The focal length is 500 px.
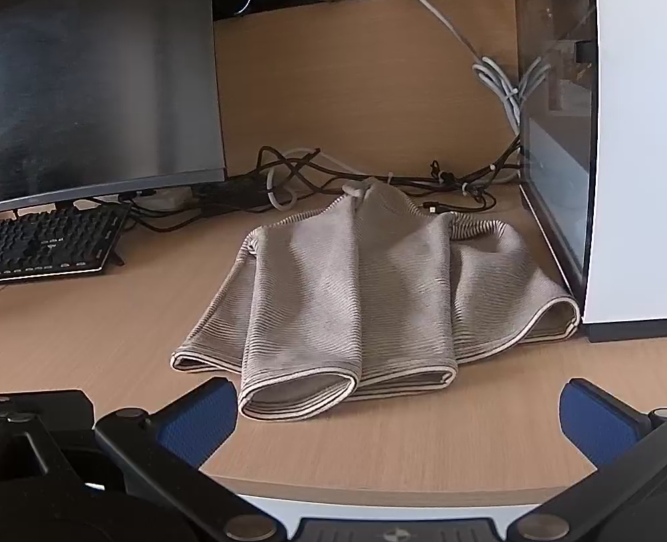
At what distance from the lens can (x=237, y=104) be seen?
2.408 ft

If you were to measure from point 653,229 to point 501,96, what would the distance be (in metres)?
0.407

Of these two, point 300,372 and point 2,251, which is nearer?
point 300,372

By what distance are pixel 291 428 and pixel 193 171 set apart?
0.374m

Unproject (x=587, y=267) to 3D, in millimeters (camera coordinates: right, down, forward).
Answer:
(179, -2, 319)

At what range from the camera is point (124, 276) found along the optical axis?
58.4cm

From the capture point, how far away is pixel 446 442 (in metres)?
0.287

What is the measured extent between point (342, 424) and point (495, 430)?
99 millimetres

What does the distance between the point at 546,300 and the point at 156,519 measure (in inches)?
14.52

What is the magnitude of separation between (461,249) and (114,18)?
51.4cm

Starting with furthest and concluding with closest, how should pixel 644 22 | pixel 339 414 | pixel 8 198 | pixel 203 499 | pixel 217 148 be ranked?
pixel 8 198, pixel 217 148, pixel 339 414, pixel 644 22, pixel 203 499

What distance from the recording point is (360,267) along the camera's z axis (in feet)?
1.478

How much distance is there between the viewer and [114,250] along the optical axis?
0.629 meters

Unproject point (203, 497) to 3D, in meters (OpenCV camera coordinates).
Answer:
(-0.020, 0.033, 0.065)

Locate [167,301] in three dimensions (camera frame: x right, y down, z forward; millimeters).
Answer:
(-177, 32, 509)

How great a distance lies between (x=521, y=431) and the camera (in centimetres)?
28.2

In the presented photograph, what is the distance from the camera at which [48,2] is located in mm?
541

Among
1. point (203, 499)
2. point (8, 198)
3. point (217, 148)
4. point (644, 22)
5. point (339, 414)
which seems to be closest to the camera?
point (203, 499)

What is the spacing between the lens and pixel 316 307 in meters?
0.424

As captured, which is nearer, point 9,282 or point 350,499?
point 350,499

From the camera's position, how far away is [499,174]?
0.682 meters

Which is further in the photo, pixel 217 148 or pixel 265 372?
pixel 217 148

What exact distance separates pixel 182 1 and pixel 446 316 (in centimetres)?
46.6
